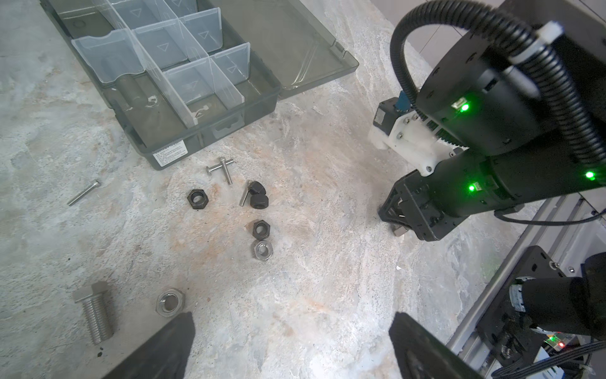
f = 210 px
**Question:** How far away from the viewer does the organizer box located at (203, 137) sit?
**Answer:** The organizer box located at (203, 137) sits about 10.2 inches away.

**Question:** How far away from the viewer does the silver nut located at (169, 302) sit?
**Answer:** The silver nut located at (169, 302) sits about 8.5 inches away.

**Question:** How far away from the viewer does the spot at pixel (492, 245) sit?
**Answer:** The spot at pixel (492, 245) sits about 13.4 inches away.

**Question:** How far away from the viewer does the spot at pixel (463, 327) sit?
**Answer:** The spot at pixel (463, 327) sits about 11.0 inches away.

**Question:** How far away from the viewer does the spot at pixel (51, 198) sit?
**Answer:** The spot at pixel (51, 198) sits about 8.9 inches away.

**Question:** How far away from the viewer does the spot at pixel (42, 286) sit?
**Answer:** The spot at pixel (42, 286) sits about 7.9 inches away.

